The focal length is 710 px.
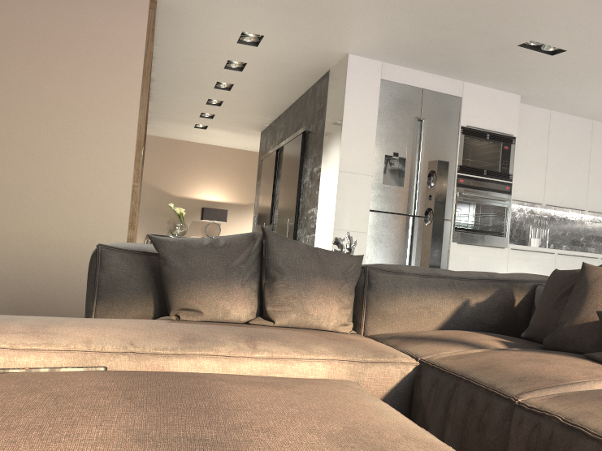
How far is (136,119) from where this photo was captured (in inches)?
205

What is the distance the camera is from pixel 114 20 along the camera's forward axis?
5.19 meters

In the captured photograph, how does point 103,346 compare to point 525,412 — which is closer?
point 525,412

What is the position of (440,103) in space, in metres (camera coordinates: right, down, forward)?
(1.30, -1.15, 6.60)

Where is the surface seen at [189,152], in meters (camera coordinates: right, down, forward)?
(-1.85, -1.24, 12.55)

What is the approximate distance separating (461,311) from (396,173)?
3608 mm

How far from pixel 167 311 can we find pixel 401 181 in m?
3.99

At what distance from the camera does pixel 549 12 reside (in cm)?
471

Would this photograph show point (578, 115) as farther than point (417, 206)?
Yes

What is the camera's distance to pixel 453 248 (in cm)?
664

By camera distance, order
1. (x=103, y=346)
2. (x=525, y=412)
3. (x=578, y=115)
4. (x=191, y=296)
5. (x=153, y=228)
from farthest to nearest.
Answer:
(x=153, y=228) → (x=578, y=115) → (x=191, y=296) → (x=103, y=346) → (x=525, y=412)

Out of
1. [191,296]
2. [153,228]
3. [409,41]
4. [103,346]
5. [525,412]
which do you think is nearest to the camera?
[525,412]

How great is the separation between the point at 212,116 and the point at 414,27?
5.26m

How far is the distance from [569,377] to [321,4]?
3922 mm

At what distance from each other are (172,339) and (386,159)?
4535mm

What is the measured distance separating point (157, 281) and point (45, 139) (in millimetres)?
2619

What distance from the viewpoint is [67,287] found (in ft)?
16.7

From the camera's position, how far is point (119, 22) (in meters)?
5.20

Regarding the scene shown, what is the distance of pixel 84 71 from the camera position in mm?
5143

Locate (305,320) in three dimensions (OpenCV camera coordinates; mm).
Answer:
(20, 359, 2706)

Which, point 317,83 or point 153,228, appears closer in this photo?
point 317,83

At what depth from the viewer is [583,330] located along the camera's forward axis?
90.8 inches

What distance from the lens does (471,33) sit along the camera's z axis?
17.5 ft
